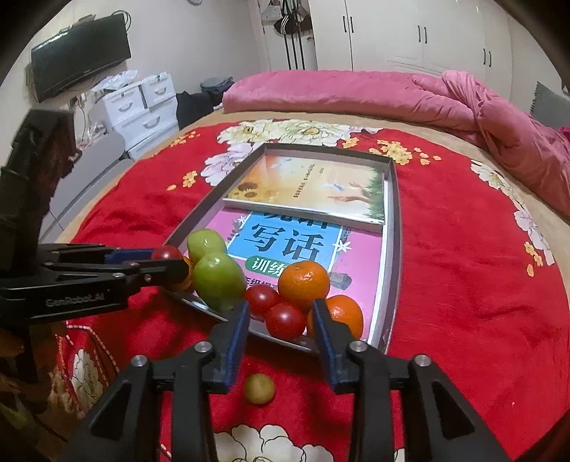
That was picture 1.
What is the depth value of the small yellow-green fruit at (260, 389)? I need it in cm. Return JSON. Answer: {"value_cm": 13}
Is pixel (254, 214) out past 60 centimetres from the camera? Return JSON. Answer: {"value": false}
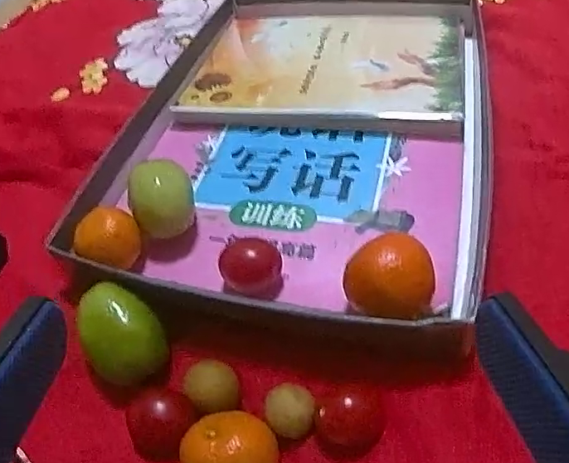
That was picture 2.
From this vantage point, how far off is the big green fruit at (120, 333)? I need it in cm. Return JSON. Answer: {"value_cm": 23}
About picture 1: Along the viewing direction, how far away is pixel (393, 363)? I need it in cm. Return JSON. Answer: {"value_cm": 7}
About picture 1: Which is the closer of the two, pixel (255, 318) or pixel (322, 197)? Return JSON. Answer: {"value": "pixel (255, 318)"}
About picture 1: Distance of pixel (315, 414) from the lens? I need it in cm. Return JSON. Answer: {"value_cm": 12}
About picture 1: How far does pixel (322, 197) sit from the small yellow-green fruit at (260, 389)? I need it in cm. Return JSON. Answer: {"value_cm": 22}
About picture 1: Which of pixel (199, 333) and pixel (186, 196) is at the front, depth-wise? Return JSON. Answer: {"value": "pixel (199, 333)"}
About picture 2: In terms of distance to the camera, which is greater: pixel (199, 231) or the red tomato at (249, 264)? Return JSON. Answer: {"value": "pixel (199, 231)"}
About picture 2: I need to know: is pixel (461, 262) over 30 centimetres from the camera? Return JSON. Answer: {"value": false}
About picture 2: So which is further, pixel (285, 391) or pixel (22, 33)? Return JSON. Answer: {"value": "pixel (22, 33)"}
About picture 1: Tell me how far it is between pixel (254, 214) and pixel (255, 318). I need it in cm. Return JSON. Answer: {"value_cm": 14}
